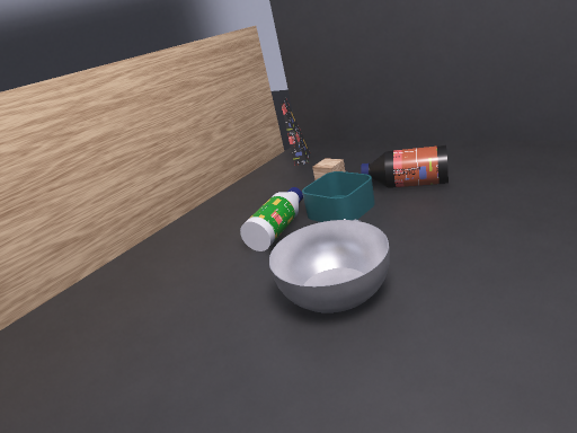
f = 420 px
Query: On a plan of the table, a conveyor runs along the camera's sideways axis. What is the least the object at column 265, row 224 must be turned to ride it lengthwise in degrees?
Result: 63 deg
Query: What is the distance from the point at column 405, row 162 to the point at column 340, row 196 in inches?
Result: 5 inches
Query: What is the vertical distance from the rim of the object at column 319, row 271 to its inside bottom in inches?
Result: 2 inches
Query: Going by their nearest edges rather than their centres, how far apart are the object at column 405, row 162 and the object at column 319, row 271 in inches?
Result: 8 inches
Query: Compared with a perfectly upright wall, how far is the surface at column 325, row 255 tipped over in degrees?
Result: 38 deg
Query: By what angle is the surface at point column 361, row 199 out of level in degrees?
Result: 90 deg
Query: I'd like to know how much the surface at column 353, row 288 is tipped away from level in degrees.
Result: 86 deg
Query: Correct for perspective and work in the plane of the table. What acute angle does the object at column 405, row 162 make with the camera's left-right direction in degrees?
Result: 16 deg
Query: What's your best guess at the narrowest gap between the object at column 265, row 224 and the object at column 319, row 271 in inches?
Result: 3 inches
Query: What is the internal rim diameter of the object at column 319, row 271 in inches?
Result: 6 inches
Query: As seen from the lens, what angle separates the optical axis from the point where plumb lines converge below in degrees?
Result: 64 deg
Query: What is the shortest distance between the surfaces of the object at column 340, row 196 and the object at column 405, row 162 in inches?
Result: 1 inch
